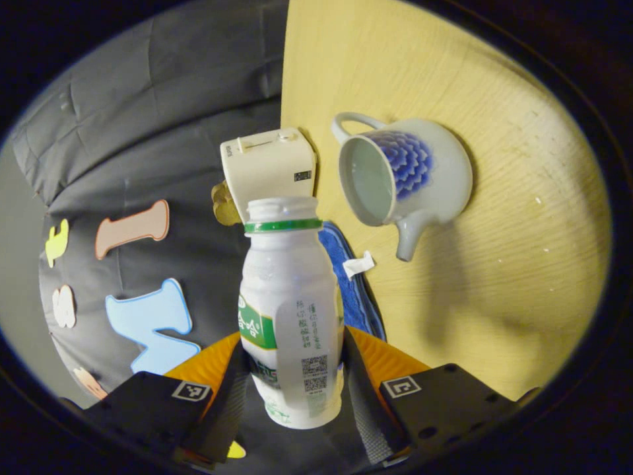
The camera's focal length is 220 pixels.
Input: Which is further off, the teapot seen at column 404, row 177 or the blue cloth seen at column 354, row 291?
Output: the blue cloth
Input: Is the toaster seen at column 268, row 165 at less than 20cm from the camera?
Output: no
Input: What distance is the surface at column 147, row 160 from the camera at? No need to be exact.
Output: around 44cm
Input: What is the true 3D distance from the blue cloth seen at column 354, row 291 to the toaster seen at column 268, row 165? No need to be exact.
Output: around 26cm
